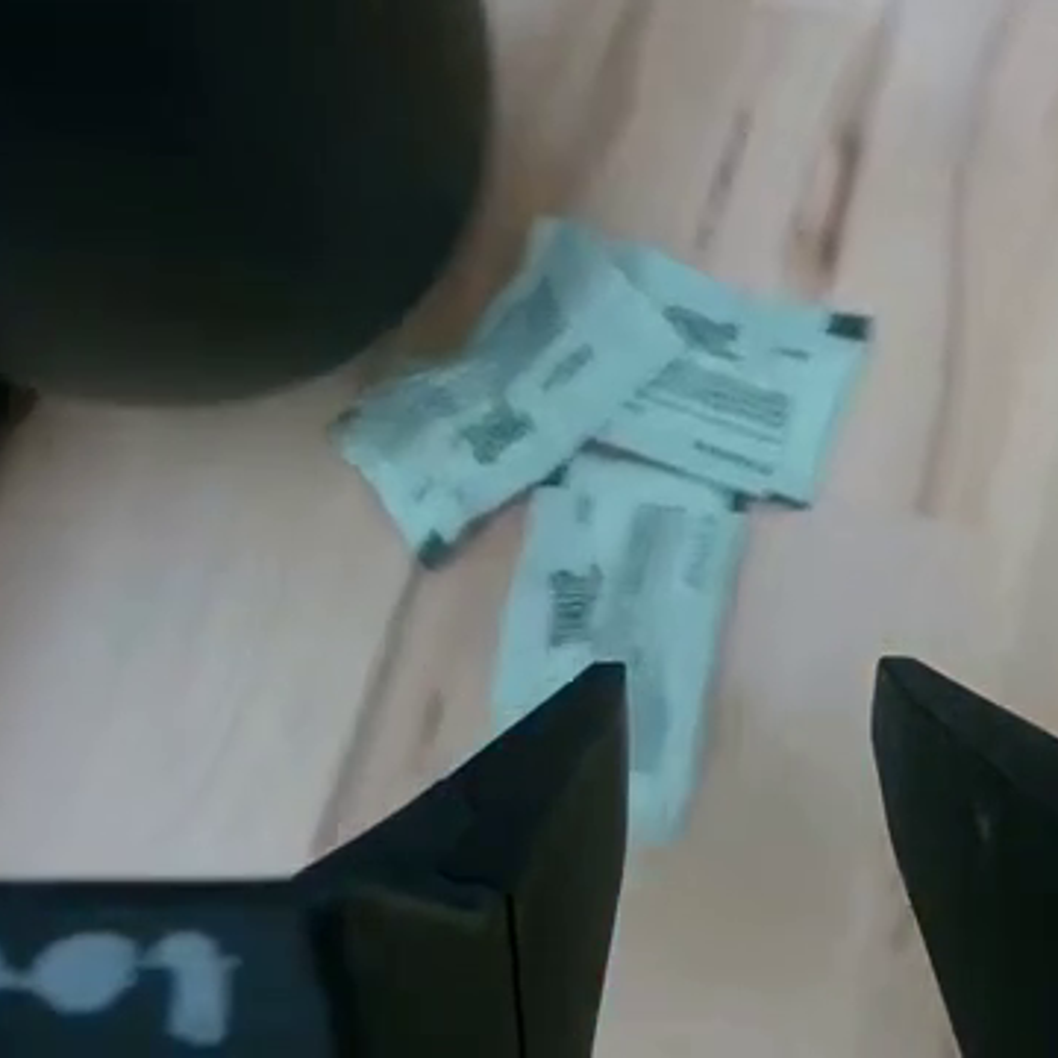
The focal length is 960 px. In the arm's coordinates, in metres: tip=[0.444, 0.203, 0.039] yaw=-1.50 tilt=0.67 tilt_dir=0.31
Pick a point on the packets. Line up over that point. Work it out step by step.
Packets: pixel (618, 433)
Where the gripper would land: (785, 733)
Error right in the picture ≈ -0.025 m
Error up in the picture ≈ 0.047 m
Picture right, in the arm's axes = (cos(yaw), sin(yaw)) = (cos(-1.50), sin(-1.50)) = (0.071, -0.997)
Picture up, in the arm's axes = (-sin(yaw), cos(yaw)) = (0.997, 0.071)
Move = error right × picture right + error up × picture up = -0.025 × (0.071, -0.997) + 0.047 × (0.997, 0.071) = (0.045, 0.028) m
New position = tip + move = (0.444, 0.203) + (0.045, 0.028) = (0.489, 0.231) m
Distance to move = √(0.045² + 0.028²) = 0.053 m
Lined up already (within 0.02 m)? 0.053 ≥ 0.02, so no
